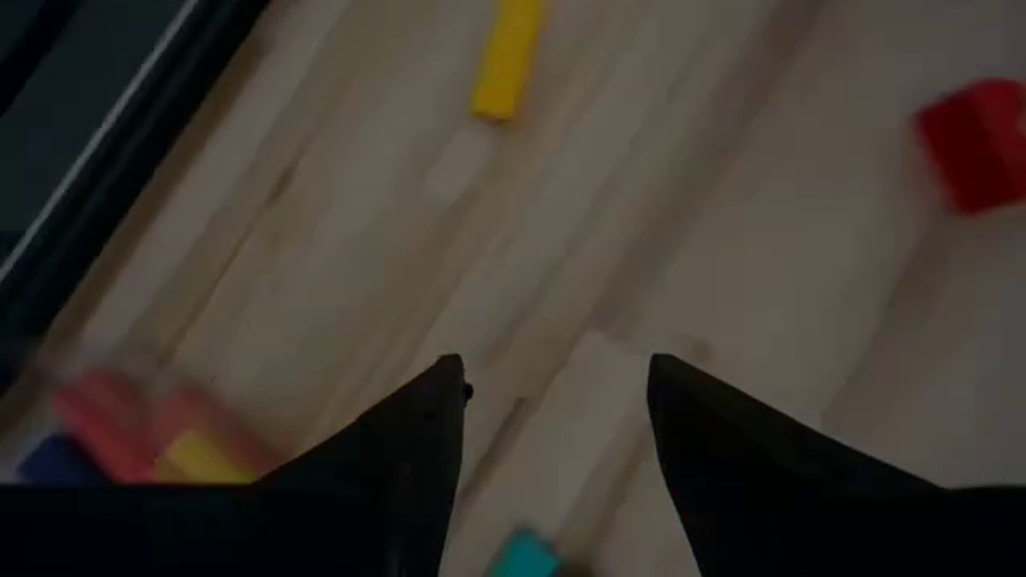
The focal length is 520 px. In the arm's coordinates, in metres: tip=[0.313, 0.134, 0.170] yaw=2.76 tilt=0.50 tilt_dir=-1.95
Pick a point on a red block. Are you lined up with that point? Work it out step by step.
Red block: at (970, 125)
Going straight down, the gripper lands at: (538, 376)
Error right in the picture ≈ 0.220 m
Error up in the picture ≈ 0.125 m
Picture right, in the arm's axes = (cos(yaw), sin(yaw)) = (cos(2.76), sin(2.76)) = (-0.928, 0.372)
Picture up, in the arm's axes = (-sin(yaw), cos(yaw)) = (-0.372, -0.928)
Move = error right × picture right + error up × picture up = 0.220 × (-0.928, 0.372) + 0.125 × (-0.372, -0.928) = (-0.251, -0.034) m
Goal = tip + move = (0.313, 0.134) + (-0.251, -0.034) = (0.062, 0.100) m
Distance to move = √((-0.251)² + (-0.034)²) = 0.253 m
Lined up (within 0.02 m)? 0.253 ≥ 0.02, so no
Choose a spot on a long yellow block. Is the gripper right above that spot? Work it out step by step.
Long yellow block: at (518, 24)
Going straight down, the gripper lands at: (538, 376)
Error right in the picture ≈ -0.009 m
Error up in the picture ≈ 0.187 m
Picture right, in the arm's axes = (cos(yaw), sin(yaw)) = (cos(2.76), sin(2.76)) = (-0.928, 0.372)
Picture up, in the arm's axes = (-sin(yaw), cos(yaw)) = (-0.372, -0.928)
Move = error right × picture right + error up × picture up = -0.009 × (-0.928, 0.372) + 0.187 × (-0.372, -0.928) = (-0.061, -0.177) m
Goal = tip + move = (0.313, 0.134) + (-0.061, -0.177) = (0.252, -0.043) m
Distance to move = √((-0.061)² + (-0.177)²) = 0.187 m
Lined up (within 0.02 m)? 0.187 ≥ 0.02, so no
